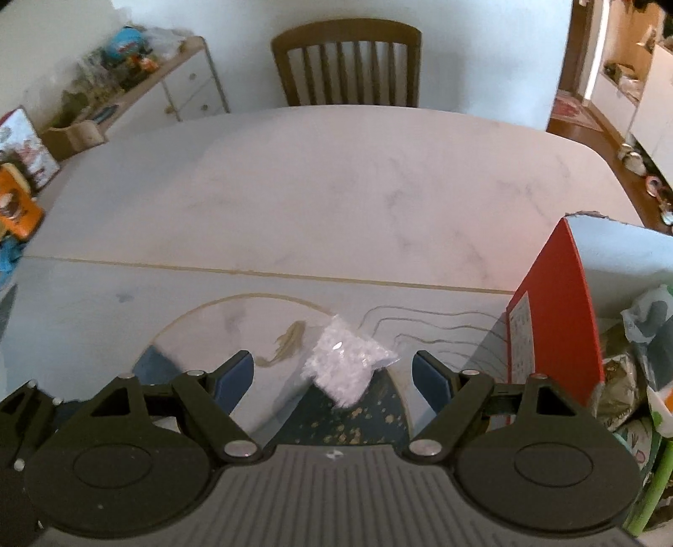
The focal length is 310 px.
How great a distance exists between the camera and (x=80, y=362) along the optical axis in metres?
0.230

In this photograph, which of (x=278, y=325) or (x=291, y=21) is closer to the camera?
(x=278, y=325)

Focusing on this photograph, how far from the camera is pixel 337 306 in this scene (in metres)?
0.235

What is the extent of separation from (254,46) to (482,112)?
765 millimetres

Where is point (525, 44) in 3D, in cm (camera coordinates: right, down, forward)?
(55.0, -70.0, 59.0)

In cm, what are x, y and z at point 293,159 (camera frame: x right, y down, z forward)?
(-4.7, -14.1, 33.4)

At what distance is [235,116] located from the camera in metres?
0.412

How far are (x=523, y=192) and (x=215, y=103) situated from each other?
1011mm

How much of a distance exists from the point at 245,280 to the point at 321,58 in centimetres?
79.1

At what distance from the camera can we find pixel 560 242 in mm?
135

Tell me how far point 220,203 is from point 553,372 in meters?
0.322

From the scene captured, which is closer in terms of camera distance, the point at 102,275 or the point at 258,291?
the point at 258,291

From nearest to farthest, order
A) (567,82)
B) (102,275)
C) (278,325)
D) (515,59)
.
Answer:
1. (278,325)
2. (102,275)
3. (515,59)
4. (567,82)

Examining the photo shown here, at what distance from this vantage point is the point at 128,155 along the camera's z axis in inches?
16.28

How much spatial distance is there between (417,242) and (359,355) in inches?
4.53

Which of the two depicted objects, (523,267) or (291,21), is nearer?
(523,267)

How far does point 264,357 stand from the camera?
0.720ft

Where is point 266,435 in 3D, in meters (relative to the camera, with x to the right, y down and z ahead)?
(-0.046, 0.100, 0.190)

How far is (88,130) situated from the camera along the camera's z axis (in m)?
0.459

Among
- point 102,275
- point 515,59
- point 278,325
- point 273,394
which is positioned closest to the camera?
point 273,394

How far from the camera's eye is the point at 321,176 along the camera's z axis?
313mm

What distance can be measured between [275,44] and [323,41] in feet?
0.430

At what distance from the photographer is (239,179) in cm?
32.7
